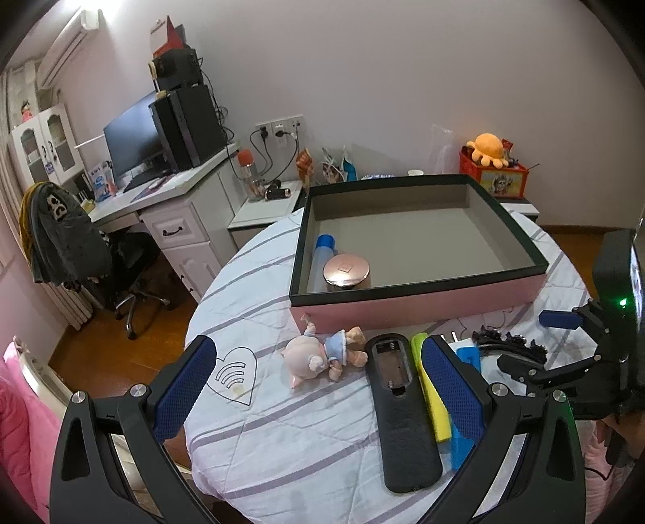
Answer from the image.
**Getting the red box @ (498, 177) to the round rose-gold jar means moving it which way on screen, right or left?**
left

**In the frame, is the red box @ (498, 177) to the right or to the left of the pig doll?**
right

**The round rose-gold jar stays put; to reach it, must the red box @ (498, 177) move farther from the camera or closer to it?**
closer

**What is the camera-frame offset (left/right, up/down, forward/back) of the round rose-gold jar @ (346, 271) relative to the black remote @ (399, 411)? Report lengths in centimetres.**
3.8 to the left; 11.2 up; 7.1 forward

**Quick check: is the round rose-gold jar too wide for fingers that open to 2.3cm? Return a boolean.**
true

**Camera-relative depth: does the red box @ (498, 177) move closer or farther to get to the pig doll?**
closer

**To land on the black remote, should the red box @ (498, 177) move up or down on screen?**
down

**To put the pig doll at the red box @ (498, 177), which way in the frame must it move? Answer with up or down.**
up

